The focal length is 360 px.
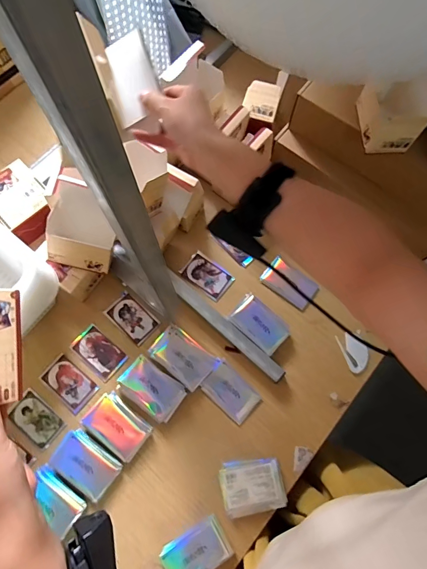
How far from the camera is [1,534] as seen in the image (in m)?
0.27

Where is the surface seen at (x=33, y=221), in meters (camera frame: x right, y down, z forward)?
(-0.341, -0.120, 0.680)

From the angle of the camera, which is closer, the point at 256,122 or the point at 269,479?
the point at 269,479

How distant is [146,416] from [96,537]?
0.28m

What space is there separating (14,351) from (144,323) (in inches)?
13.51

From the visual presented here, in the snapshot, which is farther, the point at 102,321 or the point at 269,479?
the point at 102,321

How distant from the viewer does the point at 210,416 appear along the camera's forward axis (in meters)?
0.61

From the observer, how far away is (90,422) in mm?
596

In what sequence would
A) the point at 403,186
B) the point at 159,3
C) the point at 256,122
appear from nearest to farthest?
the point at 159,3 < the point at 403,186 < the point at 256,122

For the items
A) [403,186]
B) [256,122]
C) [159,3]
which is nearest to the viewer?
[159,3]

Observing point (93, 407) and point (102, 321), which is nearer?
point (93, 407)

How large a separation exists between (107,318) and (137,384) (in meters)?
0.14

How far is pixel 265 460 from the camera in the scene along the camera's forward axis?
0.59 meters

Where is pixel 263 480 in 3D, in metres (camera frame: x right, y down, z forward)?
(0.080, 0.311, 0.568)

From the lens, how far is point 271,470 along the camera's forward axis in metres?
0.58

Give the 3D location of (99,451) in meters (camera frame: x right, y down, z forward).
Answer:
(-0.186, 0.272, 0.585)

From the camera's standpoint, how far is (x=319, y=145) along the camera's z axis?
66.3cm

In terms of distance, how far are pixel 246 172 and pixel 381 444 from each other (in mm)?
1174

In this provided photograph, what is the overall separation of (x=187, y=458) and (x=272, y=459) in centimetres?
14.2

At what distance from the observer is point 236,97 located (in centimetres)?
80.6

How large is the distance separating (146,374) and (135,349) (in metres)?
0.06

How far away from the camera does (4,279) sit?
2.003 ft

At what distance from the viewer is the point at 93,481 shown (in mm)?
572
